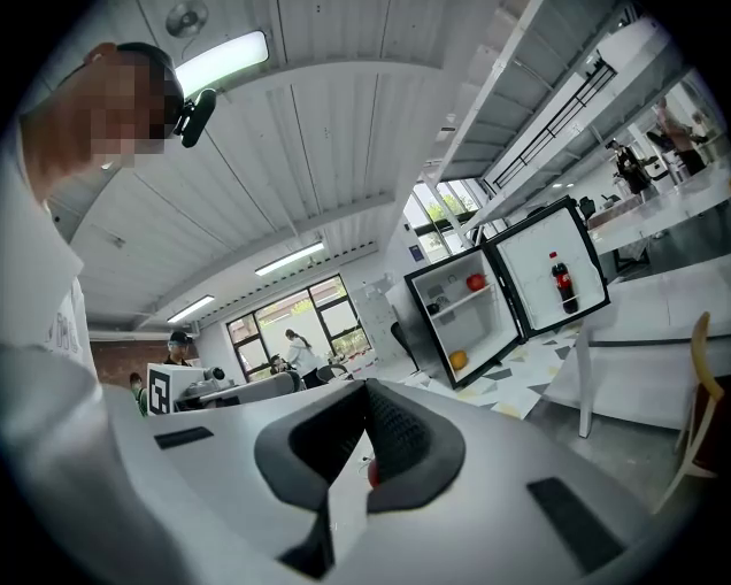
Tell me by how much point column 405, row 221 is farther from the camera than point column 248, row 266.
Approximately 163 cm
Order point column 482, row 201 and point column 279, row 346 by distance to the camera: which is closest?
Point column 279, row 346
How far does point column 307, row 190 lie from the point of view of this shot?
Approximately 189 cm
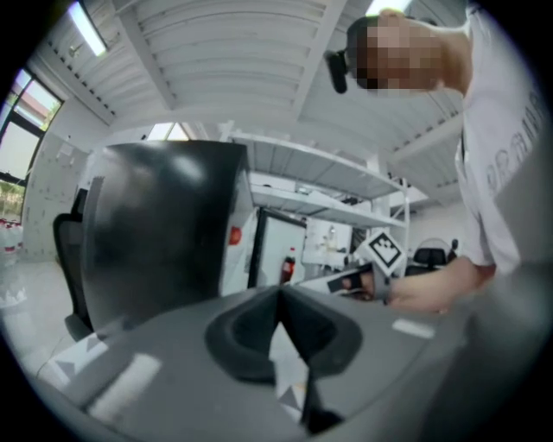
Order point column 170, row 191 and point column 368, row 175 by distance to the camera: which is closest?
Point column 170, row 191
How far does point column 352, row 242 lie from the point of view of this shot?
Approximately 339 cm
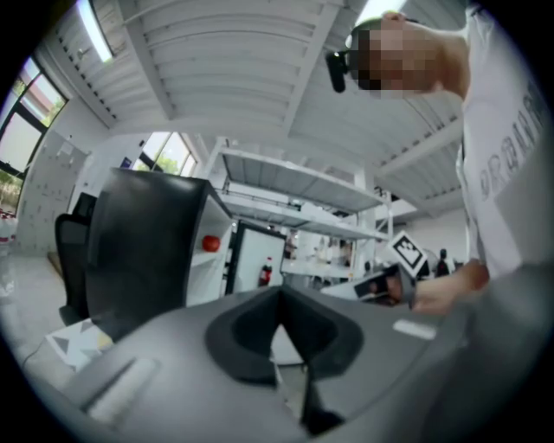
Order point column 324, row 230 and point column 185, row 250 by distance to the camera: which is closest?
Point column 185, row 250
How far does point column 177, row 234 lie from the point of view of this shot?
Approximately 21 cm
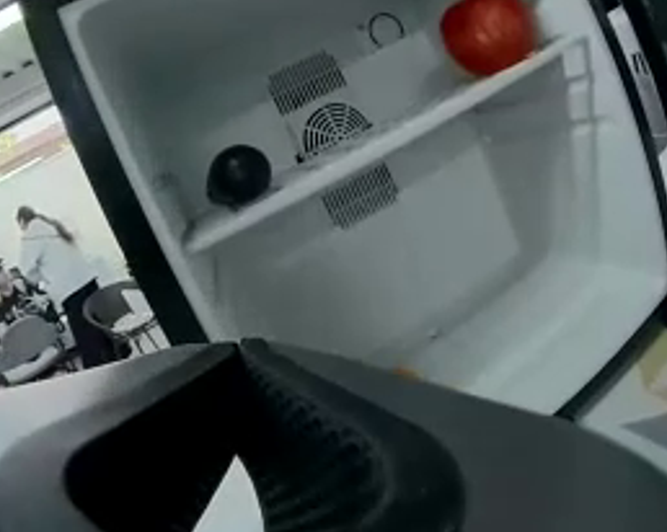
Order point column 557, row 251 and point column 21, row 99 by distance to the camera: which is closest?
Point column 557, row 251
How far does point column 497, row 215 lie from the point of view of this shot?
Approximately 50 cm
